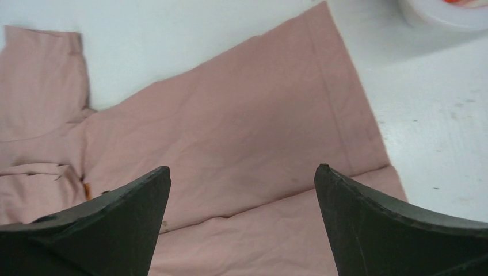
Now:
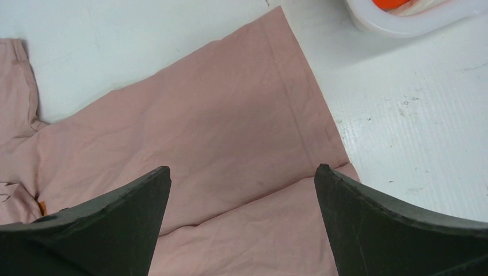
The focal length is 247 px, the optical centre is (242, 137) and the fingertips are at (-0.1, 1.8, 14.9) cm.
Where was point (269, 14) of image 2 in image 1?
[313, 9]
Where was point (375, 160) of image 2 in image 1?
[420, 165]
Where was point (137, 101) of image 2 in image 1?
[178, 93]
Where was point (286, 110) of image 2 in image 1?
[325, 107]
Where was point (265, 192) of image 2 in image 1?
[299, 189]
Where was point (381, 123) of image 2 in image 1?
[428, 125]
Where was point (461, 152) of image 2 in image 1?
out of view
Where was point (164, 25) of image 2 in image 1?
[206, 20]
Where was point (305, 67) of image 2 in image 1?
[348, 64]
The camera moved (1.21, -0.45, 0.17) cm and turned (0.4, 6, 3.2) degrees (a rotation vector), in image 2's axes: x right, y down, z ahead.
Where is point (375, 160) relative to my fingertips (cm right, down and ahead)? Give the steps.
In image 1: (420, 165)
Lens distortion: small
Corrected for the turn = (420, 165) rotated by (-0.4, -6, -3.2) degrees = (385, 156)
Parallax in x = 385 - 375 = 10 px
Pixels from centre = 385 - 242 = 143 px
Depth = (focal length × move right - pixels from centre × move ahead) / parallax = (247 × 1.21 - 143 × 0.17) / 10 = (298.87 - 24.31) / 10 = 274.56 / 10 = 27.5 cm
Right of the camera = (x - centre x) × depth / focal length = (375 - 242) × 27.5 / 247 = 14.8 cm
Down from the camera = (y - centre y) × depth / focal length = (160 - 137) × 27.5 / 247 = 2.6 cm
Offset = (right, down, depth) - fingertips = (14.8, 2.6, 27.5) - (-0.1, 1.8, 14.9) = (14.9, 0.8, 12.6) cm
Between the fingers? no
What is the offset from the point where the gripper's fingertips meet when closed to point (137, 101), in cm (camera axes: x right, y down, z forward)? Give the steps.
In image 1: (178, 93)
Lens distortion: small
Corrected for the turn = (178, 93) rotated by (-0.4, -6, -3.2) degrees = (147, 98)
Parallax in x = 147 - 137 = 10 px
Pixels from centre = 147 - 242 = -95 px
Depth = (focal length × move right - pixels from centre × move ahead) / parallax = (247 × 1.21 - (-95) × 0.17) / 10 = (298.87 - (-16.15)) / 10 = 315.02 / 10 = 31.5 cm
Right of the camera = (x - centre x) × depth / focal length = (137 - 242) × 31.5 / 247 = -13.4 cm
Down from the camera = (y - centre y) × depth / focal length = (101 - 137) × 31.5 / 247 = -4.6 cm
Offset = (right, down, depth) - fingertips = (-13.4, -4.6, 31.5) - (-0.1, 1.8, 14.9) = (-13.3, -6.4, 16.6) cm
Between the fingers? no
